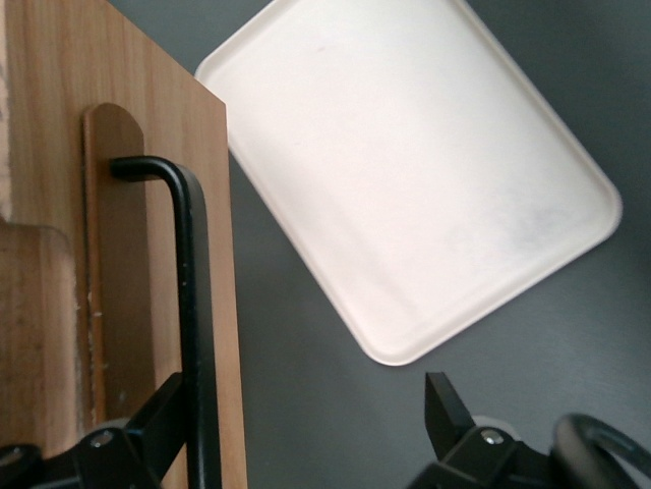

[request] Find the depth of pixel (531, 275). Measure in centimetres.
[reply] ~36.3 cm.
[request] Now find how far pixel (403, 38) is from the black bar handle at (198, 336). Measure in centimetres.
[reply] ~36.6 cm.
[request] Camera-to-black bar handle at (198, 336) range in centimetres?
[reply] ~13.6 cm.
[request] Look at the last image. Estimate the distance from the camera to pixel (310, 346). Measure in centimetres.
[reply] ~40.4 cm.
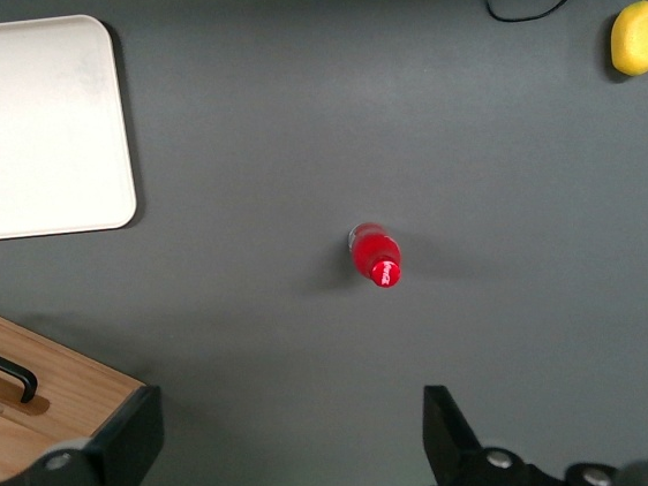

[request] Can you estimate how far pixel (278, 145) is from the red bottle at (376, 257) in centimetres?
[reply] ~21.7 cm.
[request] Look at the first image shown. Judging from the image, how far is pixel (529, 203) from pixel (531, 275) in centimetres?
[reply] ~6.7 cm.
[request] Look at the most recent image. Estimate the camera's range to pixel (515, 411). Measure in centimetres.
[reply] ~64.6 cm.
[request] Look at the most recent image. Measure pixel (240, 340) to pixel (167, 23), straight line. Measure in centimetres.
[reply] ~42.5 cm.
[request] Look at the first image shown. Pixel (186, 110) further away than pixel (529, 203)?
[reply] No.
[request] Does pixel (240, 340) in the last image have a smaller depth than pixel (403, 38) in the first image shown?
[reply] No.
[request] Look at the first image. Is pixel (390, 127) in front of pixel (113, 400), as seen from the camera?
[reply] No.
